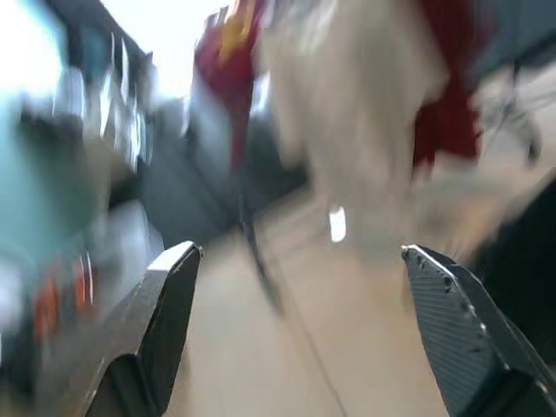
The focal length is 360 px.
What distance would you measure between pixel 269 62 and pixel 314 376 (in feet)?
2.932

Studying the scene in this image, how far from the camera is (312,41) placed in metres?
0.872

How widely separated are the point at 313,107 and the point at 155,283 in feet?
3.112

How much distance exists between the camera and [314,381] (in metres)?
1.009

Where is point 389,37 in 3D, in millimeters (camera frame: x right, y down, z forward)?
(246, -385, 800)

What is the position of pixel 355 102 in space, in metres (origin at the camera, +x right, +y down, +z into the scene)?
(0.193, -0.272, 0.914)

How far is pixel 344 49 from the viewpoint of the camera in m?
0.851

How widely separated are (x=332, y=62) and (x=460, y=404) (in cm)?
90.5

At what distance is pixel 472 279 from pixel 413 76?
0.879 m

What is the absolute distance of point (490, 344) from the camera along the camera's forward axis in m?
0.068

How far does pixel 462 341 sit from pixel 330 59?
0.899m

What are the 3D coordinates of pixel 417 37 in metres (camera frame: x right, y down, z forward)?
(0.308, -0.383, 0.796)

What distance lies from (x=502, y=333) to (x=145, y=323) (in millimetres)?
70

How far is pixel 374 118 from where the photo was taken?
0.922 meters

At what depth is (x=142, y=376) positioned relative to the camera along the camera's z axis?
0.067 meters

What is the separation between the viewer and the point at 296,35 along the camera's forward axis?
888 millimetres

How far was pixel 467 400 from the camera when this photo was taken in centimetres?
7.5

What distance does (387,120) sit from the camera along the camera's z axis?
3.016ft
